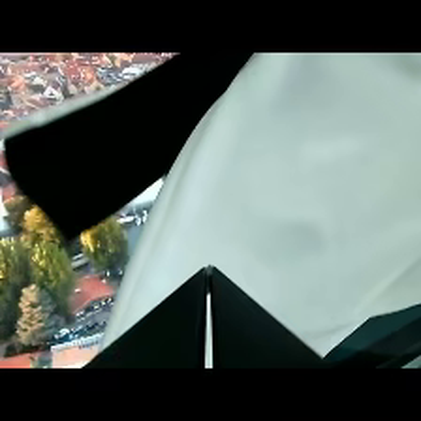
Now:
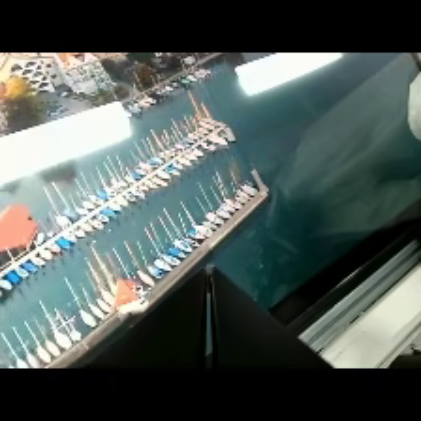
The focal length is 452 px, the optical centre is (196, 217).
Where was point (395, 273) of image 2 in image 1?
out of view
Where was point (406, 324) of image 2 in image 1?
out of view
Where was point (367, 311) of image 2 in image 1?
out of view
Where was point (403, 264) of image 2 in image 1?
out of view
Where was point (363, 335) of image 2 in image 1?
out of view
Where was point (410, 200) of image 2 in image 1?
out of view
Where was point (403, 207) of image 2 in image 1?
out of view
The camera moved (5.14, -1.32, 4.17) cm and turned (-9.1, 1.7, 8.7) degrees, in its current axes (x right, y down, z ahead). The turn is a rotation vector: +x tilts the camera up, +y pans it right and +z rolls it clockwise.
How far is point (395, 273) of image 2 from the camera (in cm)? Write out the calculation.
Match in image 1: out of view, so can't triangulate
Depth ≈ 80.7 cm
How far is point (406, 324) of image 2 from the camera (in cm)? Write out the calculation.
Match in image 1: out of view, so can't triangulate
Depth ≈ 78.1 cm
